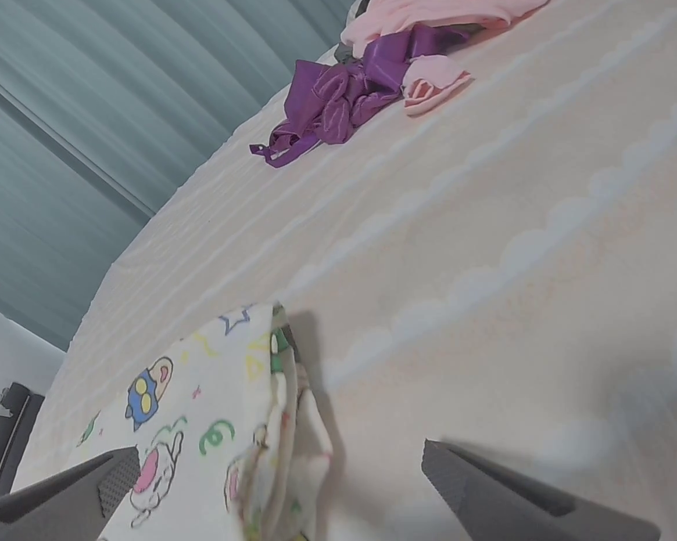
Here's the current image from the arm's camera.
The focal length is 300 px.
distance camera to the spot at pixel x=314, y=79:
317 millimeters
distance camera to the spot at pixel x=86, y=140:
1087 millimeters
distance camera to the spot at pixel x=42, y=88:
870 millimeters
distance camera to the spot at pixel x=311, y=272:
207 millimeters
